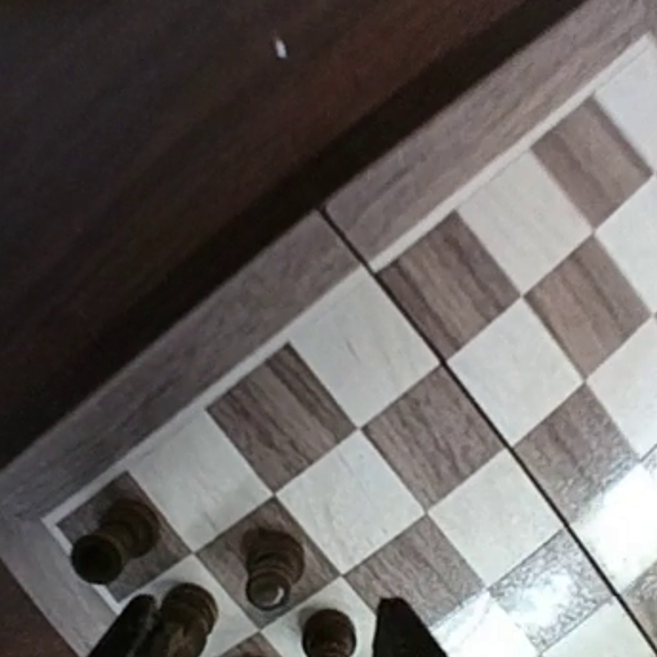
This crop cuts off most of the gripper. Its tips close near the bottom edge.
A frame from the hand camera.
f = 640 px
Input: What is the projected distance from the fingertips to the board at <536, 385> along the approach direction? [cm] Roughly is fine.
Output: 8
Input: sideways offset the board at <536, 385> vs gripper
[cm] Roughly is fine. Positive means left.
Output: -7
